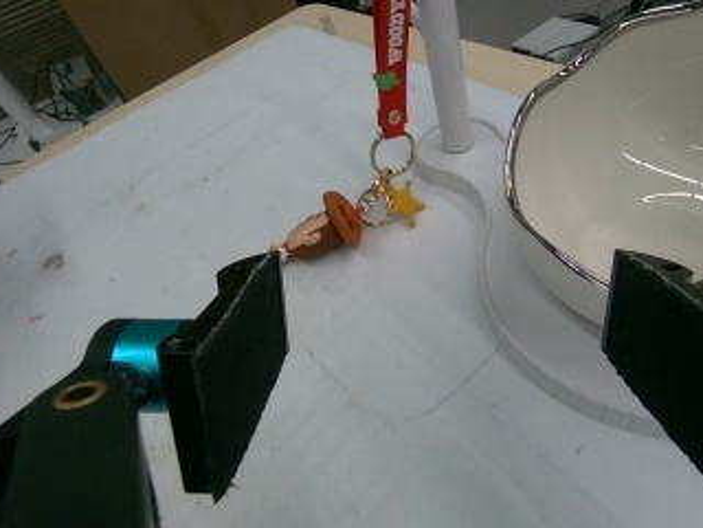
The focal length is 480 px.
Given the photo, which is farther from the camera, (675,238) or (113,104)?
(113,104)

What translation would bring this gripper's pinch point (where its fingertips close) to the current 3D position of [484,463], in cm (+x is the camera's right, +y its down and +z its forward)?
(3.5, 7.5, 7.9)

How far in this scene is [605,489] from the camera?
171 mm

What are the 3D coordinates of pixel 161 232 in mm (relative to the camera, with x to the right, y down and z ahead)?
(-138, -23, 363)

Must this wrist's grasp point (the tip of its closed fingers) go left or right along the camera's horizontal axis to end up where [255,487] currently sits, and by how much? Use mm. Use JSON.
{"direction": "left", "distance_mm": 60}

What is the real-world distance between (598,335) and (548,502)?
0.072m

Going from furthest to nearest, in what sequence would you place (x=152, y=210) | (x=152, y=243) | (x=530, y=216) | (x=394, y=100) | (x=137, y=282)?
(x=152, y=210), (x=152, y=243), (x=137, y=282), (x=394, y=100), (x=530, y=216)

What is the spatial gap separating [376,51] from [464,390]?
0.572 ft

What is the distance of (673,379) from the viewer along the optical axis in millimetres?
79

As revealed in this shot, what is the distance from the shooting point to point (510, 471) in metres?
0.185

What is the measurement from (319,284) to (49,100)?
2162 mm

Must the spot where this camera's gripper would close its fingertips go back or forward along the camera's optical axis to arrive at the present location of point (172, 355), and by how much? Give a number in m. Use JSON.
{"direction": "back", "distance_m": 0.042}

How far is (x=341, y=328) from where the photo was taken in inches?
10.05

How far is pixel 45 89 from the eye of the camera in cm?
202.0

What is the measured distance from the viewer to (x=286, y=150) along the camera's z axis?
1.274 ft

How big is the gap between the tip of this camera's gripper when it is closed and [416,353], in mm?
128

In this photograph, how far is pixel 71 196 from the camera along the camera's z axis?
43.9 cm

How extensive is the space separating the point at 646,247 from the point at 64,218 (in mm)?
427

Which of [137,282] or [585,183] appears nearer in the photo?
[585,183]

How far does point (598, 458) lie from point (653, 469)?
0.77 inches

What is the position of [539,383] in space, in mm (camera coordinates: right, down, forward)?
(83, 53, 203)

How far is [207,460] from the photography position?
7.2cm

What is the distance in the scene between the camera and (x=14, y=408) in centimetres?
28.9

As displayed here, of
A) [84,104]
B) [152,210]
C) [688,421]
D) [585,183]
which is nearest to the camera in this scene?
[688,421]

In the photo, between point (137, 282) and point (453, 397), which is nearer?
point (453, 397)

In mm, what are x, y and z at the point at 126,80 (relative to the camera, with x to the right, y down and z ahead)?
(-755, -621, 1680)
